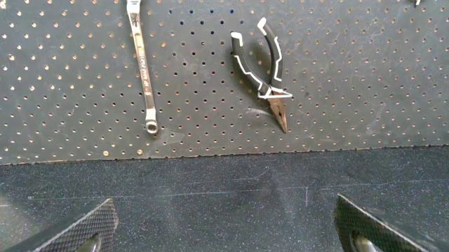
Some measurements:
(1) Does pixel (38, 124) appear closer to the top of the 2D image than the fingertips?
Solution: Yes
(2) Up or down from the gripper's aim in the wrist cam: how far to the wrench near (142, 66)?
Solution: Up by 11 mm
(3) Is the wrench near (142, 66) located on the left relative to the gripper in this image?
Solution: Yes
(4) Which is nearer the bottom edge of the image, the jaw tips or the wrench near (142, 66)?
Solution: The jaw tips
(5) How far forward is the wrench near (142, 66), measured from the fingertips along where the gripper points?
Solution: 225 mm
